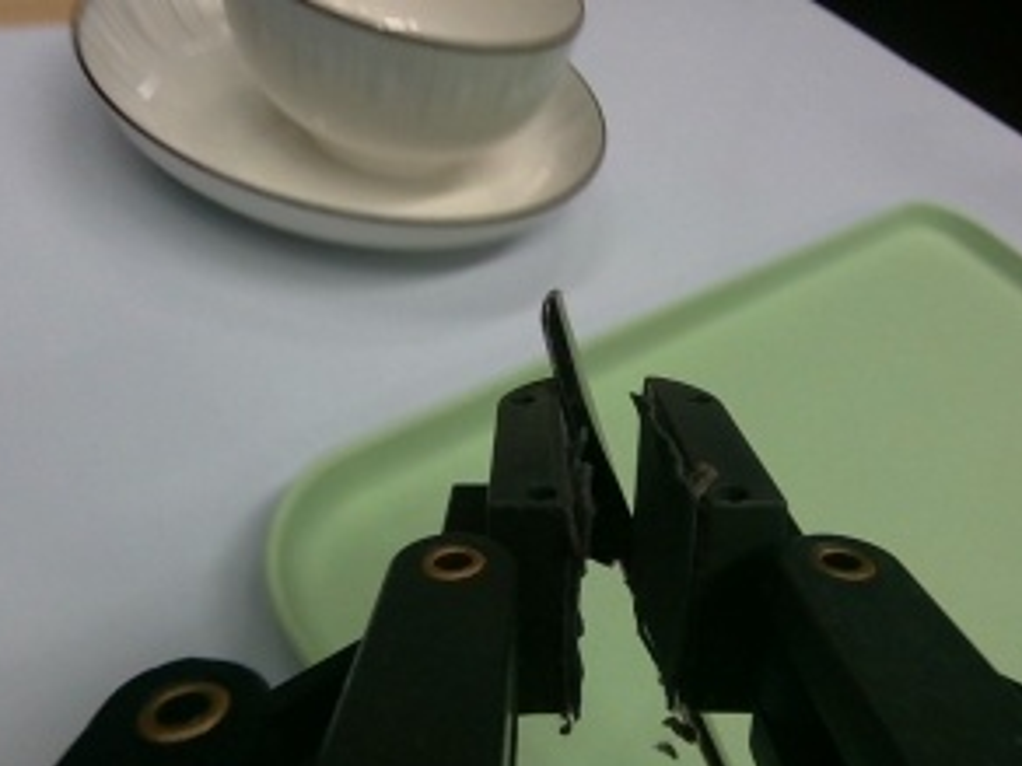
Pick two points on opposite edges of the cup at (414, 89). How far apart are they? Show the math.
Physical size: about 9.2 cm
Edge pixels: (260, 89), (554, 89)
Size in pixels = 554 - 260 = 294 px
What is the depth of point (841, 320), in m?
0.299
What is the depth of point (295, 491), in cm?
17.0
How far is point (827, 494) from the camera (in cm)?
23.4
